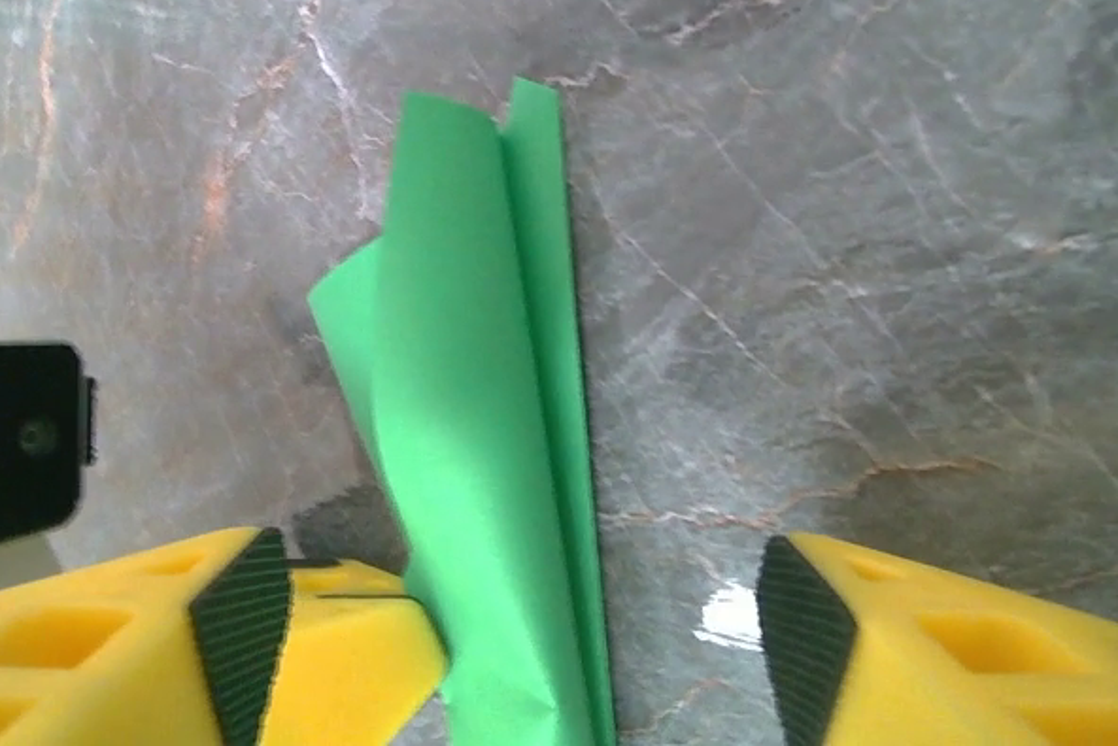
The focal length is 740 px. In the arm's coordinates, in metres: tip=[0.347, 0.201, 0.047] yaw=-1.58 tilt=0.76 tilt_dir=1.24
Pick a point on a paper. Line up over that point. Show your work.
Paper: at (497, 465)
Going straight down, the gripper lands at: (656, 476)
Offset right in the image: about -0.018 m
Offset up in the image: about 0.003 m
Image right, in the arm's axes = (cos(yaw), sin(yaw)) = (cos(-1.58), sin(-1.58)) = (-0.009, -1.000)
Image up, in the arm's axes = (-sin(yaw), cos(yaw)) = (1.000, -0.009)
Move = offset right * image right + offset up * image up = -0.018 * (-0.009, -1.000) + 0.003 * (1.000, -0.009) = (0.003, 0.018) m
New position = tip + move = (0.347, 0.201) + (0.003, 0.018) = (0.350, 0.219) m
Distance to move = sqrt(0.003^2 + 0.018^2) = 0.018 m
Lined up to begin with (within 0.02 m)? 0.018 < 0.02, so yes
